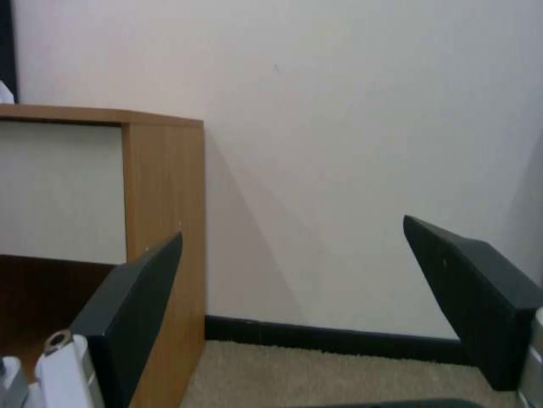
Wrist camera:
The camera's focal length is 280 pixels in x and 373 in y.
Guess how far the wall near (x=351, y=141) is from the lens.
Around 66.6 centimetres.

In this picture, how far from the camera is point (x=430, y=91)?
Around 63.6 centimetres.

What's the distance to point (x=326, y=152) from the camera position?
Around 67.4 centimetres.

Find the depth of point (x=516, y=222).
Around 65.8 centimetres.

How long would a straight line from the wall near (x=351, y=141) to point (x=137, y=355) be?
Around 64.3 centimetres.

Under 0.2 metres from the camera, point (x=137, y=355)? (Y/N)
Y.

